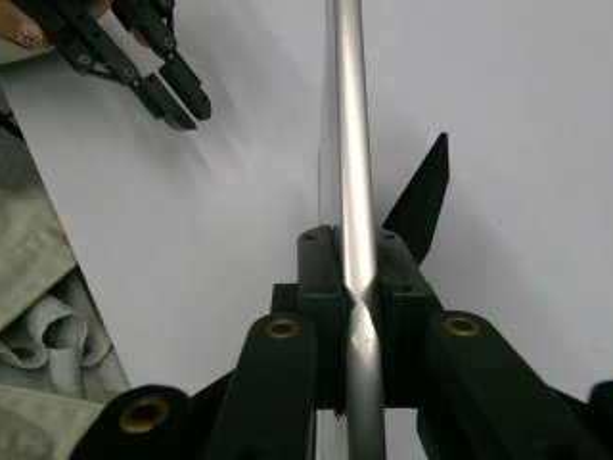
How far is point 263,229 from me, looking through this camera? About 279 mm.
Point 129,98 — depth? About 311 mm.
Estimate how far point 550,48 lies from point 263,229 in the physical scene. About 249 mm.
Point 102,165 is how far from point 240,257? About 123 mm.
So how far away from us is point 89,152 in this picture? About 302 mm.
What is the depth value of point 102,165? About 298 mm.
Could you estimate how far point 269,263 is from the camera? About 272 mm.
